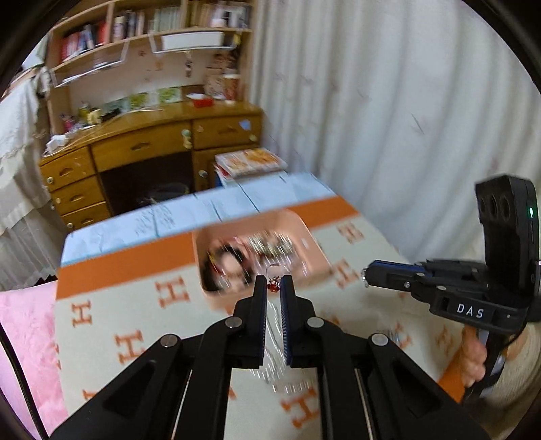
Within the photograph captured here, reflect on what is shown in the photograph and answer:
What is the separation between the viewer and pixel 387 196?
458 mm

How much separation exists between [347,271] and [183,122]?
858mm

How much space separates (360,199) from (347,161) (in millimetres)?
139

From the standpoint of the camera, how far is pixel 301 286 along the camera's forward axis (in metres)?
0.293

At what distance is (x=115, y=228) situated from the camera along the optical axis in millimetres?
348

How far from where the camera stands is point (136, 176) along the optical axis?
101.2 cm

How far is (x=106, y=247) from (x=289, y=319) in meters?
0.392

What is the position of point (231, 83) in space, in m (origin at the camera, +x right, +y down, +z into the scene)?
(-0.202, -0.770, 0.890)

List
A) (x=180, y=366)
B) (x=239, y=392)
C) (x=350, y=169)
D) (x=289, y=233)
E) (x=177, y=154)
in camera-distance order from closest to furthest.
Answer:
(x=180, y=366) < (x=239, y=392) < (x=289, y=233) < (x=350, y=169) < (x=177, y=154)

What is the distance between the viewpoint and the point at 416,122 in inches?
12.39

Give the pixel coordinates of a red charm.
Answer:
[273,285]

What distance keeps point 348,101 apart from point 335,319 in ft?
1.829

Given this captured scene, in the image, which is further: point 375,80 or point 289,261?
point 375,80

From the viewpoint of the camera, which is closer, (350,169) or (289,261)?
(289,261)

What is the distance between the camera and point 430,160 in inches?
13.22

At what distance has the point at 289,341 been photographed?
74 millimetres

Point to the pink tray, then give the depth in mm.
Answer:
[316, 248], 308 mm

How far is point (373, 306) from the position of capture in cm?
28.6

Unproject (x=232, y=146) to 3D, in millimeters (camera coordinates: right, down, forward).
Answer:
(-180, -409, 950)
